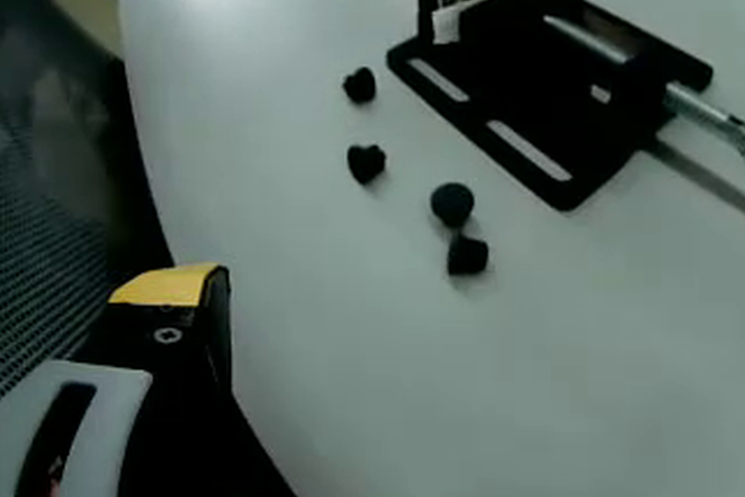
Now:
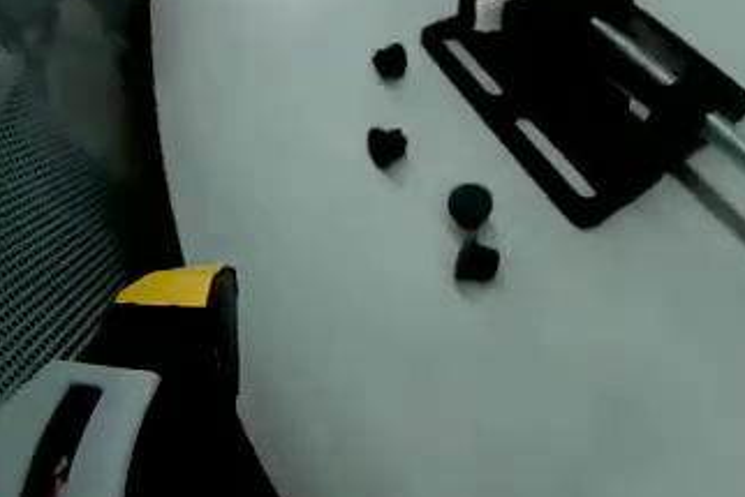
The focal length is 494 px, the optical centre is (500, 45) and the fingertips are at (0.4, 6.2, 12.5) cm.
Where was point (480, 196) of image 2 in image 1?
[462, 194]
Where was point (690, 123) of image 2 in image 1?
[654, 99]
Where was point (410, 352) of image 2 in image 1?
[412, 350]
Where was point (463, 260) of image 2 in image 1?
[454, 255]
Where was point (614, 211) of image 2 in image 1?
[592, 192]
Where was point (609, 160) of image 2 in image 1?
[580, 145]
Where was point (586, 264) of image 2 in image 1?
[571, 245]
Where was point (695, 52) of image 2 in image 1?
[649, 35]
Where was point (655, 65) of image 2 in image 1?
[611, 49]
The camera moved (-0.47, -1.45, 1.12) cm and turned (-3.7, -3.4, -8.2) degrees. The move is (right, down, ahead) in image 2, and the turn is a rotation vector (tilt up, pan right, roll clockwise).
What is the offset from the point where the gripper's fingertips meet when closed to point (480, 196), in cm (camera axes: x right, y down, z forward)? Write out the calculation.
Match in image 1: (462, 194)
Lens distortion: small
Without the rotation = (462, 194) rotated by (3.7, 3.4, 8.2) degrees = (474, 155)
Shift in y = 155 − 196 = -41 px
Pixels from centre = 155 − 45 = 110 px
Depth = (focal length × move down − pixels from centre × move ahead) ÷ shift = (494 × (-1.45) − 110 × 1.12) ÷ (-41) = (-716.3 − 123.2) ÷ (-41) = -839.5 ÷ (-41) = 20.5 cm
Right of the camera ≈ -0.8 cm
Down from the camera ≈ 6.5 cm
From the fingertips = (right, down, depth) − fingertips = (-0.8, 6.5, 20.5) − (0.4, 6.2, 12.5) = (-1.2, 0.3, 8.0) cm
Between the fingers? no
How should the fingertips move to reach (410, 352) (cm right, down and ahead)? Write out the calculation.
Match in image 1: (412, 350)
Lens distortion: too large to triangulate
Estimated depth ≈ 15.5 cm
Right of the camera ≈ -3.3 cm
Down from the camera ≈ 11.4 cm
From the fingertips = (right, down, depth) − fingertips = (-3.3, 11.4, 15.5) − (0.4, 6.2, 12.5) = (-3.7, 5.2, 3.0) cm
Between the fingers? no
